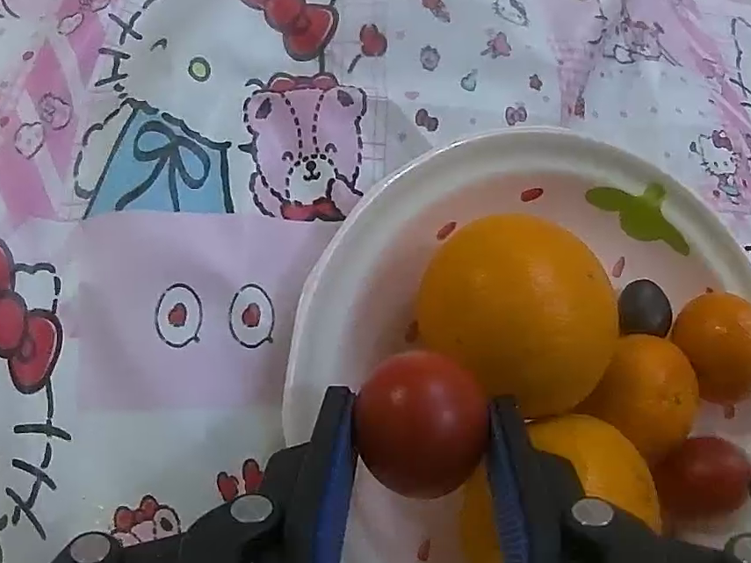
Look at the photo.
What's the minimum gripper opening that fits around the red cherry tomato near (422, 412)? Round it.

1 inch

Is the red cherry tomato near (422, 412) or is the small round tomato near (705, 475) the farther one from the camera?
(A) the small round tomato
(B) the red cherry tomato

A

